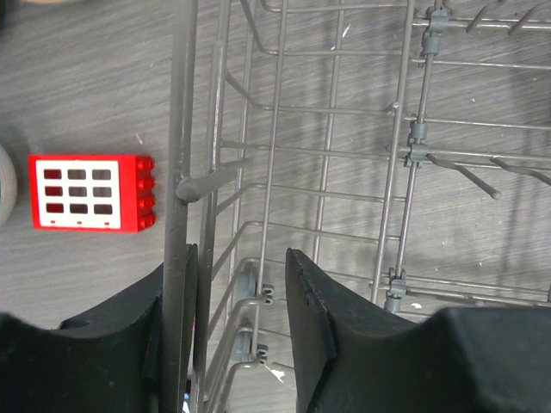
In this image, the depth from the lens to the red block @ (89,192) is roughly 0.293 m.
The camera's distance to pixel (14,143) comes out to 0.325 m.
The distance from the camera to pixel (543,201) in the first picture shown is 0.304 m.
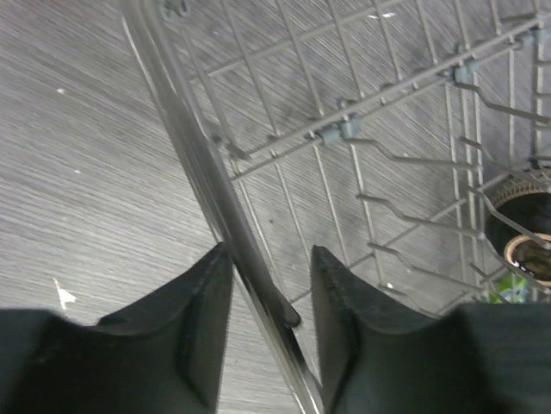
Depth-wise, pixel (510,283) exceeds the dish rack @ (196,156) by 0.324 m.
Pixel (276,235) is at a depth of 0.292 m.
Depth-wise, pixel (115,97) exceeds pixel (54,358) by 0.179 m.
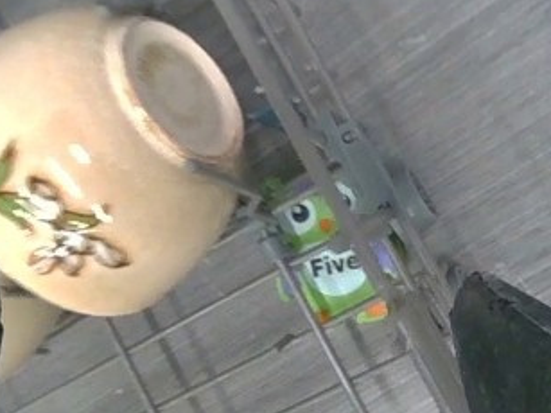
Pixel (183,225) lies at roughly 0.256 m from the camera.
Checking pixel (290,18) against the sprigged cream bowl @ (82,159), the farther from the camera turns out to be pixel (290,18).
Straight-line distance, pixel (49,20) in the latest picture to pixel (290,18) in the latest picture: 0.114 m.
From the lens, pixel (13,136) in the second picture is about 0.199 m away.
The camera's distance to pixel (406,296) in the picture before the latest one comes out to 0.382 m.
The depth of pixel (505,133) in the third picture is 0.331 m.
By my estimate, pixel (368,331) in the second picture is 0.062 m from the camera.
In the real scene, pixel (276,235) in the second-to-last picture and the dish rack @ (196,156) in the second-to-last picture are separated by 0.184 m, point to point.
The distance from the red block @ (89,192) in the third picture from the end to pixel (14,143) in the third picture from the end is 0.107 m.
